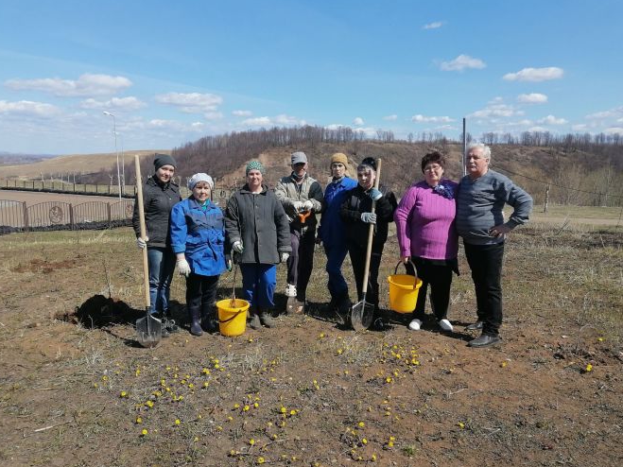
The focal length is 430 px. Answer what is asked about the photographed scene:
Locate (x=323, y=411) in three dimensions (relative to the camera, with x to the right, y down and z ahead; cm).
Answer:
(10, 142, 341)

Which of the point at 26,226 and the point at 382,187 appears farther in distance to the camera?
the point at 26,226

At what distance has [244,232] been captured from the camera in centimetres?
487

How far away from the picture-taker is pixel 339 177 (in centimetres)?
519

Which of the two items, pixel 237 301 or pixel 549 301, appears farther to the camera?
pixel 549 301

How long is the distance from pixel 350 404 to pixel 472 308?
314cm

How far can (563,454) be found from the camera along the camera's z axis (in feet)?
9.46

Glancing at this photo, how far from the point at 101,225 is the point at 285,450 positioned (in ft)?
69.3

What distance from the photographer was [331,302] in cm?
588

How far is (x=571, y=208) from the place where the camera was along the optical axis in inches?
1319

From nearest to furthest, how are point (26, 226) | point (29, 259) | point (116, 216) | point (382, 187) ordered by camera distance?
1. point (382, 187)
2. point (29, 259)
3. point (26, 226)
4. point (116, 216)

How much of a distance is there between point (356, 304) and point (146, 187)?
2712mm

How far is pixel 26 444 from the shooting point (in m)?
3.04

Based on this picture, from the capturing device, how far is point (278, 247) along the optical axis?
16.4 feet

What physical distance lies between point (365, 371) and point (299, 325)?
4.58ft

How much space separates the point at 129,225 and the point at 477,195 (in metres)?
21.2

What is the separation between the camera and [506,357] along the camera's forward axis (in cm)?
428

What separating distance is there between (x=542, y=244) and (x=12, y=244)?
15.5 metres

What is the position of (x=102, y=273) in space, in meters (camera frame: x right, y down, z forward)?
(-4.03, 0.78, 8.27)

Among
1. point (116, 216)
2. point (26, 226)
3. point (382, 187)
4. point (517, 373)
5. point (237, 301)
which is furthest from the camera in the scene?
point (116, 216)

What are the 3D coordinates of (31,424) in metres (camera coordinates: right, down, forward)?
(-2.14, 1.46, 3.27)

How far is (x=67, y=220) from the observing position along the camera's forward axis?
84.5 ft

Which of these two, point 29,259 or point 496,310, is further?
point 29,259
